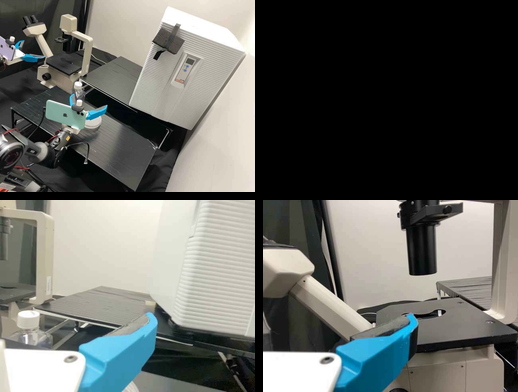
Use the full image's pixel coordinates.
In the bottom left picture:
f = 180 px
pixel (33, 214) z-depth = 16 inches
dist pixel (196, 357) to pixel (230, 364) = 4 inches
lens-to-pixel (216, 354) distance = 29 inches
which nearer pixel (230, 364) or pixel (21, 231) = pixel (230, 364)
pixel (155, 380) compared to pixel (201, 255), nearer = pixel (155, 380)
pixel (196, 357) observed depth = 27 inches
